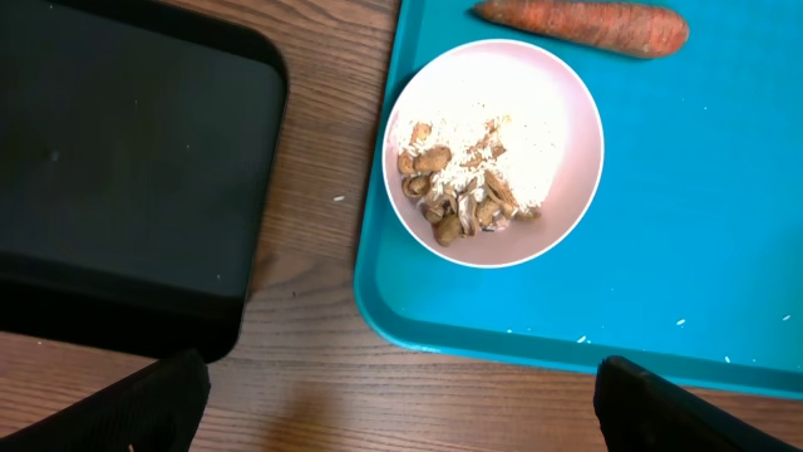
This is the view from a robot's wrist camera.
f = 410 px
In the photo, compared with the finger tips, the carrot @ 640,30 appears higher.
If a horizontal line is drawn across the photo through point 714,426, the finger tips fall above it.
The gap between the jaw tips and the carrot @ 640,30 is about 240 mm.
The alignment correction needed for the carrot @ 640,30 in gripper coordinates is 136 mm right and 72 mm up.
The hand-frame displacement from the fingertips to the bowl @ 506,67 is 56 mm right, 53 mm up and 163 mm forward.
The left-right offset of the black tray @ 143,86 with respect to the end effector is 148 mm left.
